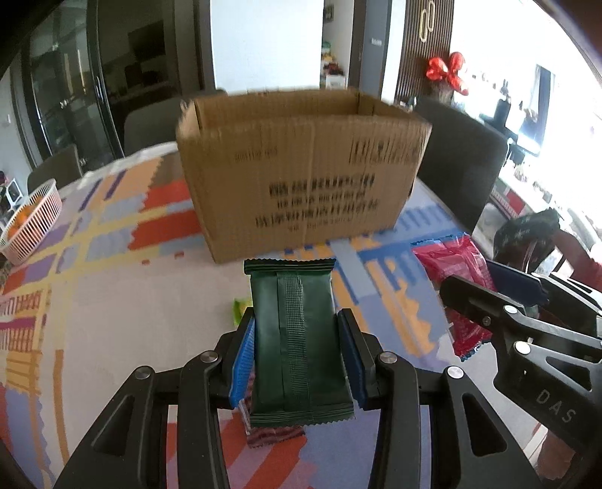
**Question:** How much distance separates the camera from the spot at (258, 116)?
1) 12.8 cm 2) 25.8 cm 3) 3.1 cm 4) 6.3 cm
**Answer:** 2) 25.8 cm

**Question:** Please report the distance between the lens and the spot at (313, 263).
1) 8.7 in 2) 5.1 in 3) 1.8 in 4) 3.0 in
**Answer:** 2) 5.1 in

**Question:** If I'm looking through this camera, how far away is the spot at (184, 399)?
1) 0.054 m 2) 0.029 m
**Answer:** 1) 0.054 m

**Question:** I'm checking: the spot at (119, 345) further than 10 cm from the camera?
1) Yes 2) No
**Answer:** 1) Yes

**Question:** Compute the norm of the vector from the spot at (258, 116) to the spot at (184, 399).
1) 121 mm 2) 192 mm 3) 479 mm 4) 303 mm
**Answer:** 4) 303 mm

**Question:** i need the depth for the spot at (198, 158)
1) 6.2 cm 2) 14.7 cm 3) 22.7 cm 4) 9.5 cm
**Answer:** 2) 14.7 cm

